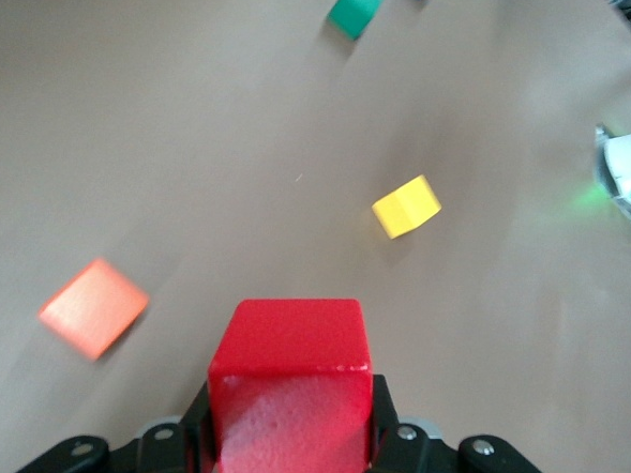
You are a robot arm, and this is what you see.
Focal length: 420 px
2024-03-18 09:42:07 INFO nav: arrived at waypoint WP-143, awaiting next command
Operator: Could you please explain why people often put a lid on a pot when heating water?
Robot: A lid keeps the heat in, so the water boils faster and uses less energy.
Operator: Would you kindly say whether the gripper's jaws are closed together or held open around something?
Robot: Held open around a block
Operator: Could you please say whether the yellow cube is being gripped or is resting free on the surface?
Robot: Resting free on the surface
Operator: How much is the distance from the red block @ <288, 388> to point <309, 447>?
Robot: Approximately 2.1 cm.
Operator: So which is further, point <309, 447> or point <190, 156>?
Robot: Point <190, 156>.
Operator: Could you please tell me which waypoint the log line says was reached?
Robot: WP-143
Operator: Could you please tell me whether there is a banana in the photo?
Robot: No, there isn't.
